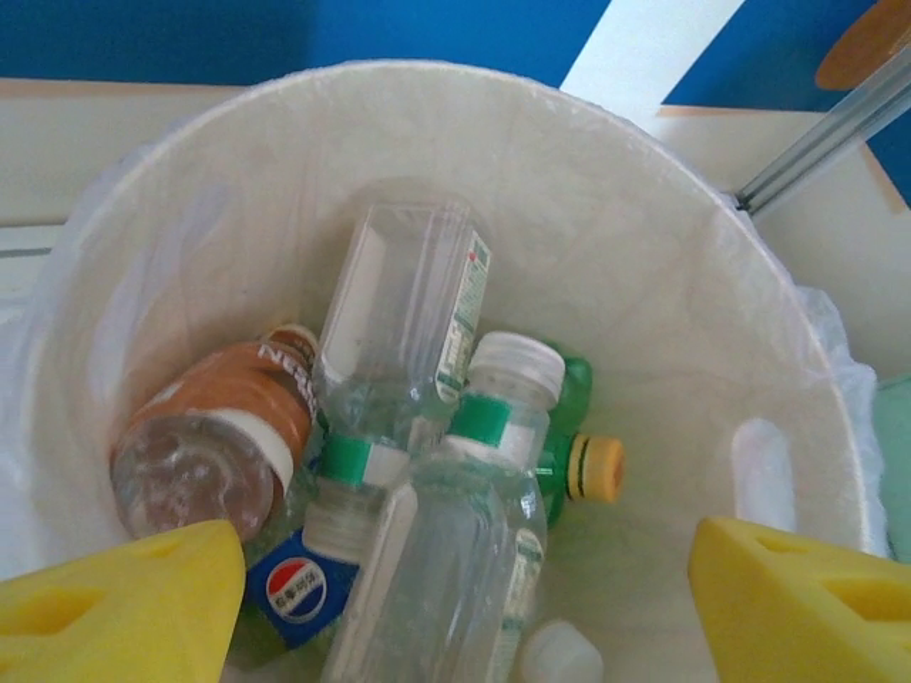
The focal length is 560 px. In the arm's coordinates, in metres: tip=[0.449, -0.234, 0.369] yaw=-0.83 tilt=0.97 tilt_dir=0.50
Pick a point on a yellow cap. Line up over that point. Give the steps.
Yellow cap: at (591, 467)
Where the gripper would land: (348, 594)
Gap right in the image ≈ 0.102 m
Gap up in the image ≈ 0.052 m
Image right, in the arm's axes = (cos(yaw), sin(yaw)) = (cos(-0.83), sin(-0.83)) = (0.675, -0.738)
Image up, in the arm's axes = (-sin(yaw), cos(yaw)) = (0.738, 0.675)
Move = gap right * image right + gap up * image up = 0.102 * (0.675, -0.738) + 0.052 * (0.738, 0.675) = (0.107, -0.040) m
Goal = tip + move = (0.449, -0.234) + (0.107, -0.040) = (0.556, -0.274) m
Length of the move = sqrt(0.107^2 + (-0.040)^2) = 0.114 m
Already lined up (within 0.02 m)? 0.114 >= 0.02, so no
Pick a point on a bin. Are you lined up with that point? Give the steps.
Bin: at (669, 285)
Where the gripper would land: (348, 594)
Gap right in the image ≈ 0.133 m
Gap up in the image ≈ 0.132 m
Image right, in the arm's axes = (cos(yaw), sin(yaw)) = (cos(-0.83), sin(-0.83)) = (0.675, -0.738)
Image up, in the arm's axes = (-sin(yaw), cos(yaw)) = (0.738, 0.675)
Move = gap right * image right + gap up * image up = 0.133 * (0.675, -0.738) + 0.132 * (0.738, 0.675) = (0.187, -0.009) m
Goal = tip + move = (0.449, -0.234) + (0.187, -0.009) = (0.636, -0.243) m
Length of the move = sqrt(0.187^2 + (-0.009)^2) = 0.187 m
Lined up (within 0.02 m)? 0.187 >= 0.02, so no
